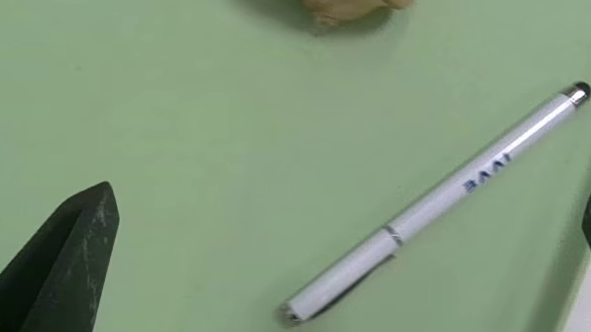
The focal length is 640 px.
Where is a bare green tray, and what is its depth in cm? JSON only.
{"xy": [85, 51], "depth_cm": 23.0}
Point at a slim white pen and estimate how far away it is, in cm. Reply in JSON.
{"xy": [343, 275], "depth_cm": 22.4}
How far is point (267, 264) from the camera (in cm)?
22.9
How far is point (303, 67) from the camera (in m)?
0.233
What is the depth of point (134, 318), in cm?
22.6
